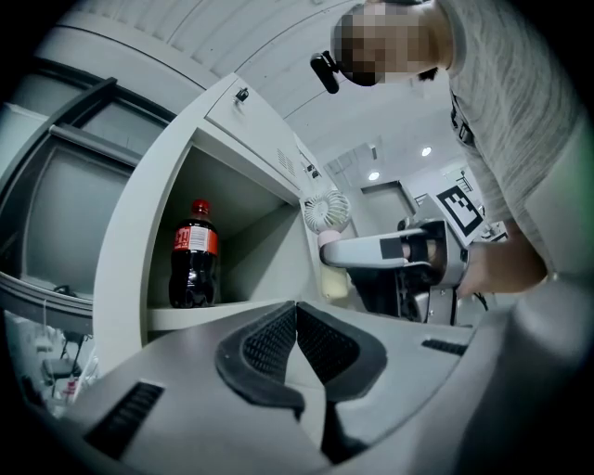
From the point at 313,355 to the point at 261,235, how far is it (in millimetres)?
364

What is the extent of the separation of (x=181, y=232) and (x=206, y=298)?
0.090 metres

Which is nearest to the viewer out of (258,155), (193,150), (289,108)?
(193,150)

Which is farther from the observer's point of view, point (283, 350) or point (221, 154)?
point (221, 154)

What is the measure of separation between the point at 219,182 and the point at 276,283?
0.866 feet

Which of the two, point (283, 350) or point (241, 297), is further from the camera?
point (241, 297)

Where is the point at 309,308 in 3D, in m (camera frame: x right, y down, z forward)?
(0.009, 0.052, 0.096)

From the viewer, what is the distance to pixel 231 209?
351 mm

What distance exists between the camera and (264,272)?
370 millimetres

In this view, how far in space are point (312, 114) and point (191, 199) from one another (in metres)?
1.937

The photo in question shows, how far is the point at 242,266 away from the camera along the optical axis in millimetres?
433

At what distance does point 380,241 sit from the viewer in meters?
0.117

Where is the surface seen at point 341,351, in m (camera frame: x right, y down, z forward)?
(0.024, 0.063, 0.063)

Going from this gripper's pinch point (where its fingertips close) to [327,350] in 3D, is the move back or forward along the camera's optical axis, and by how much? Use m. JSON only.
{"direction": "back", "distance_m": 0.036}

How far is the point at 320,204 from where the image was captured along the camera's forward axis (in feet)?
0.570

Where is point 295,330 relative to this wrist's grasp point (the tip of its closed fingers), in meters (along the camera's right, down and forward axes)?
(-0.009, 0.023, -0.008)

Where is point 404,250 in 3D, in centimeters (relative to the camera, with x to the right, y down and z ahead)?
(10.1, 1.2, 11.3)

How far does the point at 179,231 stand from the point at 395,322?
0.778ft

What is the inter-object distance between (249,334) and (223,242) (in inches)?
21.77

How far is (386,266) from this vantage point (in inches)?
4.42

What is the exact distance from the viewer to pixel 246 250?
44.1 cm

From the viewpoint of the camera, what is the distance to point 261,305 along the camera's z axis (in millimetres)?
198

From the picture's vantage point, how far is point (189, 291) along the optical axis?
133 mm

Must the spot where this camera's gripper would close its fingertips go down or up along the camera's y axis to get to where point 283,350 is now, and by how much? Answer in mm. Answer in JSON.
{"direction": "down", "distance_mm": 30}

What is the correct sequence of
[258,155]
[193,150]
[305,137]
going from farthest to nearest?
[305,137]
[258,155]
[193,150]

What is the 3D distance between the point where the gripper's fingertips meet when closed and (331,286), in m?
0.044
